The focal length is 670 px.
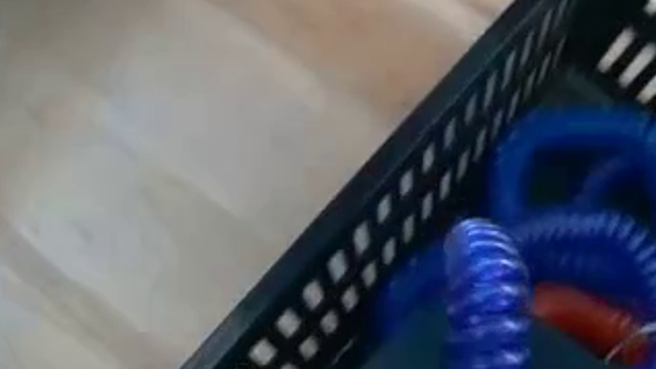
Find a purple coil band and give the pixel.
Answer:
(487,343)

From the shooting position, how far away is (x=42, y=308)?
0.166 meters

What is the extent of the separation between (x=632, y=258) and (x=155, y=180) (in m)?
0.116

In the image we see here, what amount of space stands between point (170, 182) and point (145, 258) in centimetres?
2.0

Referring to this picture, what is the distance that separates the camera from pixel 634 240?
5.49 inches

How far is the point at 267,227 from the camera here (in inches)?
6.76

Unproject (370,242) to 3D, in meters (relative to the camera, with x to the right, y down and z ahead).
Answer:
(0.008, 0.011, 0.128)

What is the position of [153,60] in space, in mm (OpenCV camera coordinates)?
(-45, -33, 186)

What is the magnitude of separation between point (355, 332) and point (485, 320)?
0.074 meters

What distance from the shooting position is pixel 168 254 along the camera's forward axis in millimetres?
170

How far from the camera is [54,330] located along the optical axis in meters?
0.164

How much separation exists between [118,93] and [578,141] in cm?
11.9

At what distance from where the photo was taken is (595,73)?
0.175 m

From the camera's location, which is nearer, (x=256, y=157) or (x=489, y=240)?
(x=489, y=240)

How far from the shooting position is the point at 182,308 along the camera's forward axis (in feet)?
0.543

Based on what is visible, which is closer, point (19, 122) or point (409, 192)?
point (409, 192)

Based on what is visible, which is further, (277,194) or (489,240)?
(277,194)

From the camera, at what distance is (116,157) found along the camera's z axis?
6.98 inches
